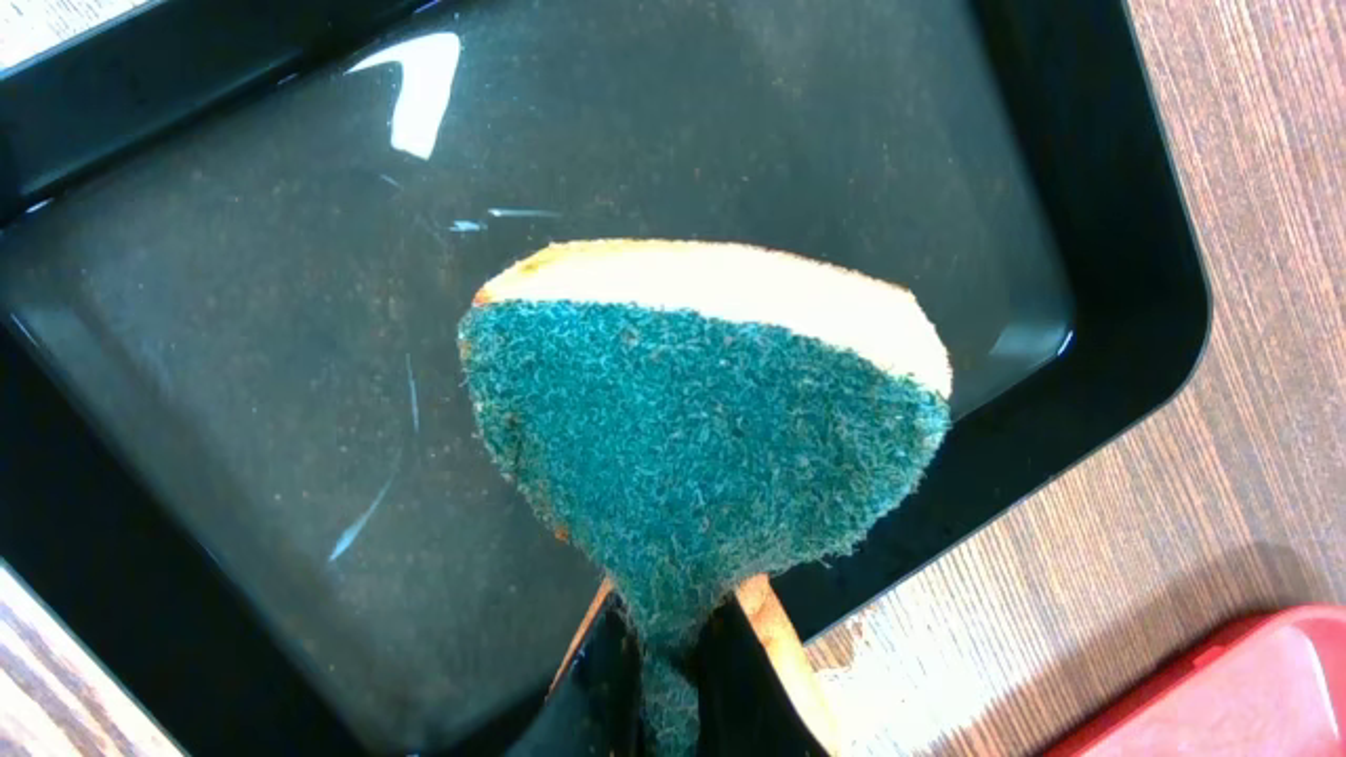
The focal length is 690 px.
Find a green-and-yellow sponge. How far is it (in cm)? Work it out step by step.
Location: (705, 430)
Edges: (556, 535), (934, 328)
Apparent span = sqrt((934 - 556)^2 + (535 - 328)^2) = 431 px
Physical span ≈ 4.8 cm
Distance from the camera = focal length * physical span / apparent span = 690 * 4.8 / 431 = 7.7 cm
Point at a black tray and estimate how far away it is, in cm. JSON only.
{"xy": [251, 360], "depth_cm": 17.0}
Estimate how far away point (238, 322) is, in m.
0.17
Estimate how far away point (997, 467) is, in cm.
19.0
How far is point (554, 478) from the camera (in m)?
0.08
